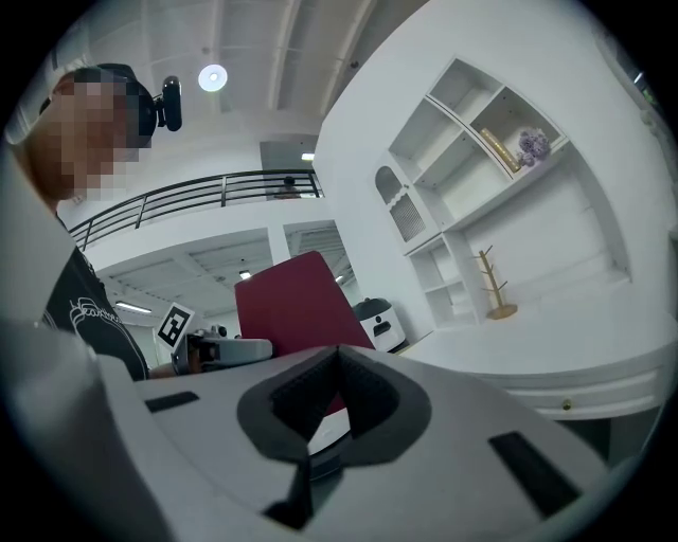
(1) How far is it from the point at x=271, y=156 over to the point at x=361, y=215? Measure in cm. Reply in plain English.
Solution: Somewhere around 337 cm.
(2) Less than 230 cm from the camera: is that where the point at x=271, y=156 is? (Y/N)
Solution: N.
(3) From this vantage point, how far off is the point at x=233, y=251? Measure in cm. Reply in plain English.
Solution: The point at x=233, y=251 sits about 245 cm away.
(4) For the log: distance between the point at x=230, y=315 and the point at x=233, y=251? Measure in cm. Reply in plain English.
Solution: 402 cm or so.
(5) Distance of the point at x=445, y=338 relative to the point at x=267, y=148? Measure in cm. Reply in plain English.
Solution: approx 462 cm
